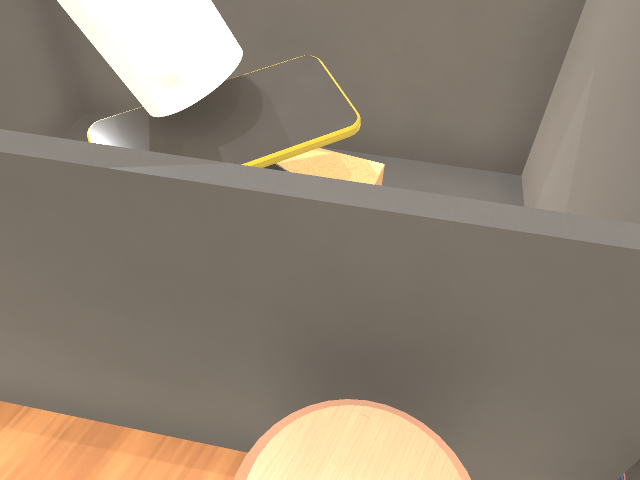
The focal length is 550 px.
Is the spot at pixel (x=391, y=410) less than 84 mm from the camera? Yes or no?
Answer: No.
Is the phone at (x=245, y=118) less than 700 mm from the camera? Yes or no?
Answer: Yes.
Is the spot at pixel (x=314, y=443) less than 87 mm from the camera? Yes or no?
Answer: No.
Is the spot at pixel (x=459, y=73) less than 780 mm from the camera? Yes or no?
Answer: Yes.
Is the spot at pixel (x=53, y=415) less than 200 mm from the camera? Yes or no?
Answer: No.
